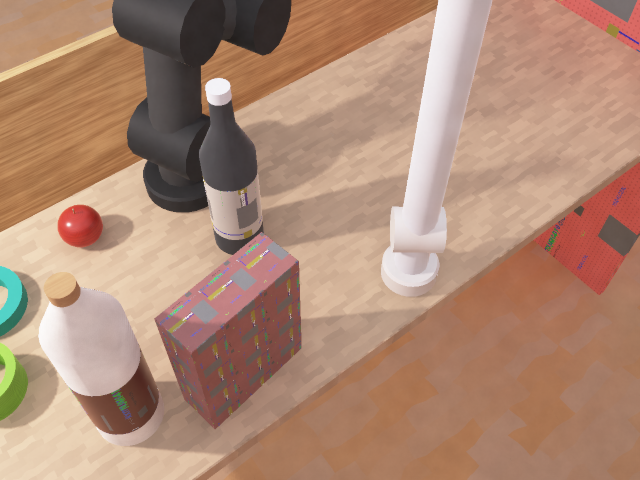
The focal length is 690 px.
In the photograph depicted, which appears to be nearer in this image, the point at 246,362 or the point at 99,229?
the point at 246,362

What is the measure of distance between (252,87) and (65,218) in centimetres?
62.6

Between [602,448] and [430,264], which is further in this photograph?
[602,448]

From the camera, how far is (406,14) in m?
1.700

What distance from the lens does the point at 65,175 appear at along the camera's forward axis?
4.418 feet

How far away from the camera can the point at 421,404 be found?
1.620 m

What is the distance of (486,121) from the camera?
48.41 inches

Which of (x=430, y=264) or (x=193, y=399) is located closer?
(x=193, y=399)

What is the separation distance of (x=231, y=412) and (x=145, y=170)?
0.427 meters

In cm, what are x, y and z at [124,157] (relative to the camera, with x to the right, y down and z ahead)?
(-39.9, -16.8, 141.5)

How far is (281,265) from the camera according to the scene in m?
0.785

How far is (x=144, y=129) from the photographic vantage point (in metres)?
1.018

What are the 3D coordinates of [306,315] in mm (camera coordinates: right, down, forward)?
(-19, 108, 994)

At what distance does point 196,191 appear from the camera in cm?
108.4

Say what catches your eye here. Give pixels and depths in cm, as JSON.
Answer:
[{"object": "bottle", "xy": [100, 360], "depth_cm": 70.1}]

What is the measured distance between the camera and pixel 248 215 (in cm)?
98.8

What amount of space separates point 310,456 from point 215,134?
91.4 cm

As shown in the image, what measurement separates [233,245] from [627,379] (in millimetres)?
1117
